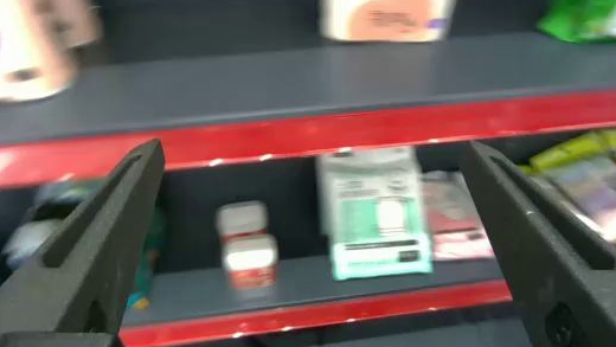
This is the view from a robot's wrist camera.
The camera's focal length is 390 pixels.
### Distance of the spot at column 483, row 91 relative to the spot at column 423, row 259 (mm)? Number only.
384

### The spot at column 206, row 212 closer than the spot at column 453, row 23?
no

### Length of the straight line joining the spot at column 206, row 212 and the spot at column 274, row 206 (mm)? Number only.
130

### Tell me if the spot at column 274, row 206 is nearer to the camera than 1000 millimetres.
yes

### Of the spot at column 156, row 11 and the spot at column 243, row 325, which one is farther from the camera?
spot at column 243, row 325

